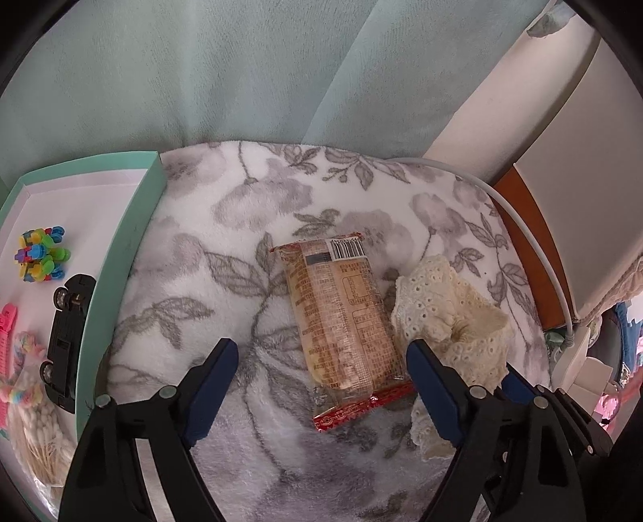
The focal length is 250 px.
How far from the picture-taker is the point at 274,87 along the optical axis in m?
0.138

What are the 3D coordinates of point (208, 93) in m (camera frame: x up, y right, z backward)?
(0.132, -0.081, -0.129)

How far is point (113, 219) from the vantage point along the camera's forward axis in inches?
5.07

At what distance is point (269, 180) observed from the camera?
0.173 meters

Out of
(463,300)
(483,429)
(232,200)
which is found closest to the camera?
(483,429)

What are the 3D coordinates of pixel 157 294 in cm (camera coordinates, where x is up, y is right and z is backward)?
(-1.1, -9.4, -12.0)

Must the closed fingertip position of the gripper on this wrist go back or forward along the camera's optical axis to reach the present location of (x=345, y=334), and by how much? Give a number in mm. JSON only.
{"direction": "back", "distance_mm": 20}

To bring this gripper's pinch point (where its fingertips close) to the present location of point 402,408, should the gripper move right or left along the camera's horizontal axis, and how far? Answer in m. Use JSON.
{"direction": "right", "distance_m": 0.047}

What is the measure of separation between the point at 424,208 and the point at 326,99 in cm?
12.3

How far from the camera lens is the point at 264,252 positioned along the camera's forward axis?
0.146 metres

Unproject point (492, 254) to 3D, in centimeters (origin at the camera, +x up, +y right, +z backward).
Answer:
(2.0, 16.5, -19.5)

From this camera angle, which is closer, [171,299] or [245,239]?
[171,299]

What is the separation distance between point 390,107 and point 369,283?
14.8 cm

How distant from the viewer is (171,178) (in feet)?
0.512

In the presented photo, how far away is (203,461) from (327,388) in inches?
3.03

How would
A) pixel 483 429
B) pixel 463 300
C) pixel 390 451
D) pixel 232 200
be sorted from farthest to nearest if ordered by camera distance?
pixel 232 200 → pixel 463 300 → pixel 390 451 → pixel 483 429

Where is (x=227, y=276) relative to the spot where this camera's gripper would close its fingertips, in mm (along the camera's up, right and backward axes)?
(34, -53, -4)

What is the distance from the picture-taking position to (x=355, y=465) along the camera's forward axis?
0.102 meters

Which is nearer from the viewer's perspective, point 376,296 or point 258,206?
point 376,296

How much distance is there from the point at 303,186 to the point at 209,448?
18.1 cm

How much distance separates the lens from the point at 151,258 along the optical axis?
5.03 inches

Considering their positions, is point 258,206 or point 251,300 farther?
point 258,206

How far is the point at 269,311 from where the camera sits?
0.431 feet

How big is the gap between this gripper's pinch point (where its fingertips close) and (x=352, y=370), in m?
0.030

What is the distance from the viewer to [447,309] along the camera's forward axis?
113 millimetres

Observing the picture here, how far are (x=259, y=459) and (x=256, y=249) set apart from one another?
0.392 ft

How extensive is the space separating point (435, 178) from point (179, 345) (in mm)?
265
